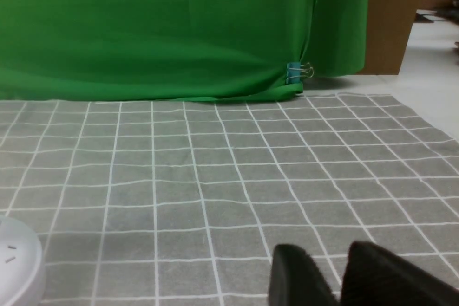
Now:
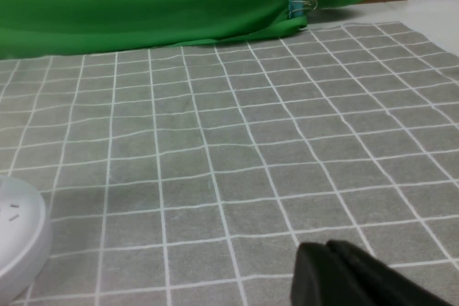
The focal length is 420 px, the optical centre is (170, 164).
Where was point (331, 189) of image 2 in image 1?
[322, 253]
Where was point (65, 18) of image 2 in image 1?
[74, 66]
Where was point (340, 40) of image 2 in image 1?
[334, 108]
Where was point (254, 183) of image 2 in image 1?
[248, 241]
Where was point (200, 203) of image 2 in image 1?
[194, 257]
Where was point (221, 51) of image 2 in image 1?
[220, 109]
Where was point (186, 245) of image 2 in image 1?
[178, 299]
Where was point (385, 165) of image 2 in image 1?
[374, 233]
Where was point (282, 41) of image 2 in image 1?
[278, 104]
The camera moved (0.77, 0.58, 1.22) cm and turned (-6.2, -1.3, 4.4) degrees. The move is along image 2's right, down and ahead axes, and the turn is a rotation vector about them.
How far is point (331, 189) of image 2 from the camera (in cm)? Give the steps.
Same point in image 1: (322, 253)
Lens distortion: small
With the camera's turn undone = (322, 253) rotated by (6.2, 1.3, -4.4) degrees = (335, 195)
Shift in y = 195 - 189 = 6 px, too small to triangulate
Estimated depth ≈ 35.9 cm
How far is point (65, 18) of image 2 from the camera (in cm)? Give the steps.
Same point in image 1: (74, 66)
Lens distortion: small
With the camera's turn undone = (74, 66) rotated by (6.2, 1.3, -4.4) degrees = (72, 25)
Shift in x = 72 - 65 = 7 px, too small to triangulate
Estimated depth ≈ 61.7 cm
